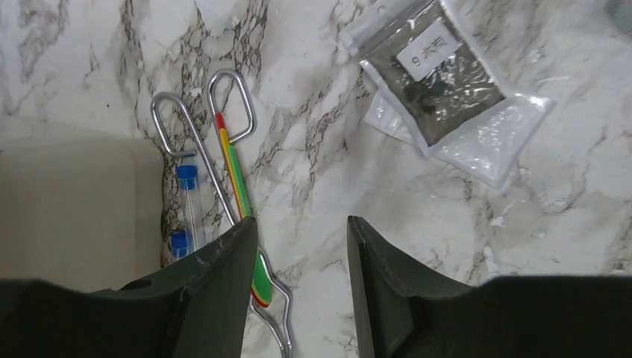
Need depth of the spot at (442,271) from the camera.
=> I'd say 220 millimeters.
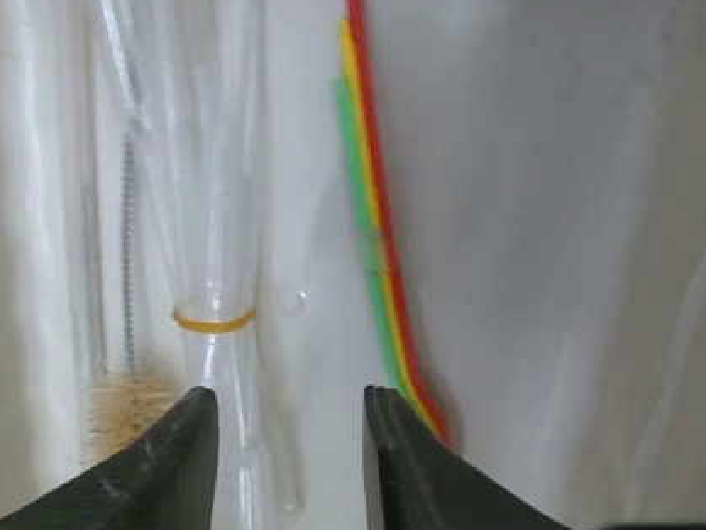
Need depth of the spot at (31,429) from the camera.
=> I'd say 225 millimeters.
